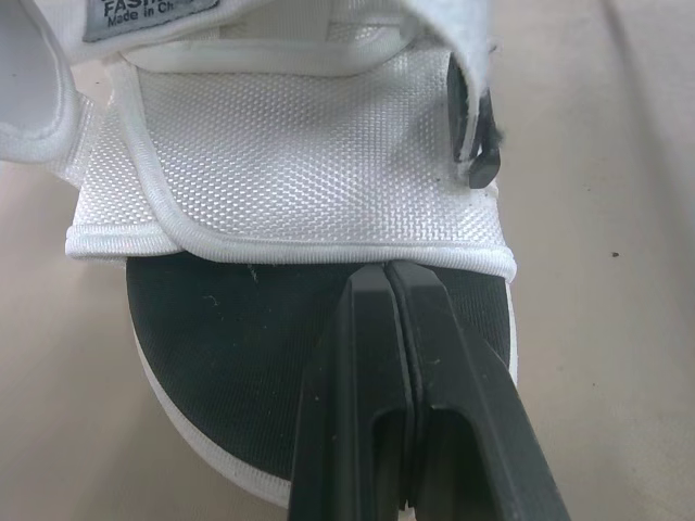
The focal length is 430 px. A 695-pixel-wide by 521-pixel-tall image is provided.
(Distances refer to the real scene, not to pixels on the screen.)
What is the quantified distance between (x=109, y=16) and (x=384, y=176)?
0.260 ft

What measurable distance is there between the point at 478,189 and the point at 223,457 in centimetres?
8.3

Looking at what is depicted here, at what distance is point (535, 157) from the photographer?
0.145 m

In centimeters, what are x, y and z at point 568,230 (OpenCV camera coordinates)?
(6.4, -0.8, 12.4)

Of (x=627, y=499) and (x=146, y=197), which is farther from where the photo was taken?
(x=146, y=197)

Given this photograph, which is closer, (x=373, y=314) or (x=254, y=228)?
(x=373, y=314)

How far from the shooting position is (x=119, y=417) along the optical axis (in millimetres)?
107

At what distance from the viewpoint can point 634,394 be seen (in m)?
0.094

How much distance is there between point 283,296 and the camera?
100mm

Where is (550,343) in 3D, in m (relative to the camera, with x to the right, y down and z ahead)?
(0.049, 0.021, 0.103)

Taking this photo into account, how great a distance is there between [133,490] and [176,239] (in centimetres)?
5.8

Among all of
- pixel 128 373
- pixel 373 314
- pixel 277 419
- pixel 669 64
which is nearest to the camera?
pixel 373 314

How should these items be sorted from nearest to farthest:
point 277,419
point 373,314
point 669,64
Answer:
point 373,314
point 277,419
point 669,64

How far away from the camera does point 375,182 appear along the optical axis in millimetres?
104

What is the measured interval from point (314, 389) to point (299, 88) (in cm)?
8.3

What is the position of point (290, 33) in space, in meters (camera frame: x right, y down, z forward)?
(-0.014, -0.055, 0.104)

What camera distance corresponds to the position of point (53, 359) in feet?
0.399

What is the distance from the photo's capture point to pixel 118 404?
0.110 metres

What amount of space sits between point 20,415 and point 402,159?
0.121 metres

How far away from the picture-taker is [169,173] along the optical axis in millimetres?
109

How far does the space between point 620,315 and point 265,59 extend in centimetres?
11.0

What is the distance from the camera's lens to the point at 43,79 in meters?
0.096

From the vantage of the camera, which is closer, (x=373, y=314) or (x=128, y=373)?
(x=373, y=314)
